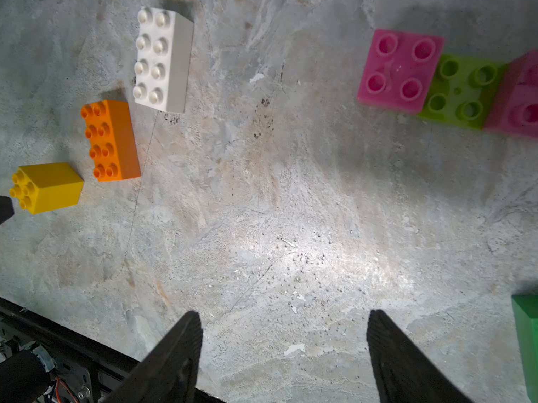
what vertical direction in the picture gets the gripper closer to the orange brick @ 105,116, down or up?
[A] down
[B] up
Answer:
[B] up
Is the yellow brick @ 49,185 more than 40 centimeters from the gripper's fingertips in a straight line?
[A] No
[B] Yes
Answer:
[A] No
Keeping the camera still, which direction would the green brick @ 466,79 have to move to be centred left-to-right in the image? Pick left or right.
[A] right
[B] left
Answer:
[B] left
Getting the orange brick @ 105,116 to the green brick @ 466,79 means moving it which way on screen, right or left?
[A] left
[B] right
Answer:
[B] right
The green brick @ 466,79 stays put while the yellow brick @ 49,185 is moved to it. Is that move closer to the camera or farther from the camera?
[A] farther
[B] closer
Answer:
[B] closer
